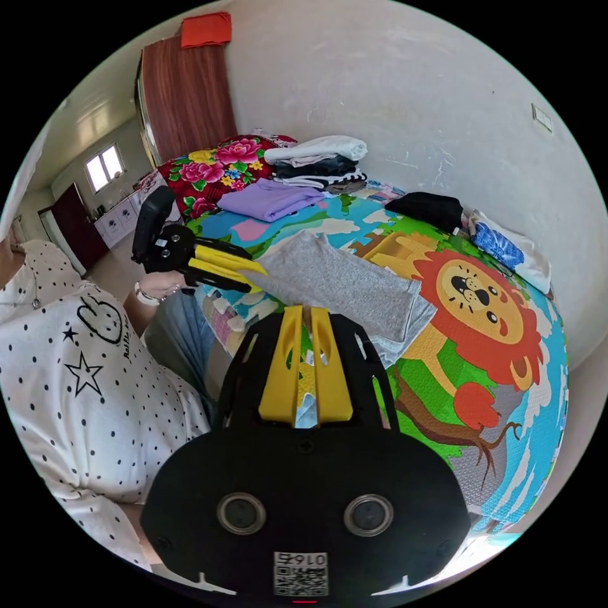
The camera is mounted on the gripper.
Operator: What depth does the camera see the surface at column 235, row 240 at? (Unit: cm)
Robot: 57.8 centimeters.
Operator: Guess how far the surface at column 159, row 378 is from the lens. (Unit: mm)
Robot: 295 millimeters.
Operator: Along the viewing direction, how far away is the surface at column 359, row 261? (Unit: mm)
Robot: 387 millimeters.
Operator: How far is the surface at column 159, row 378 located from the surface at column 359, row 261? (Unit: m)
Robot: 0.523 meters.
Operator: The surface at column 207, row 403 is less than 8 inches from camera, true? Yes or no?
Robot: No.
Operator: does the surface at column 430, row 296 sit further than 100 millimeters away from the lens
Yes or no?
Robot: Yes.
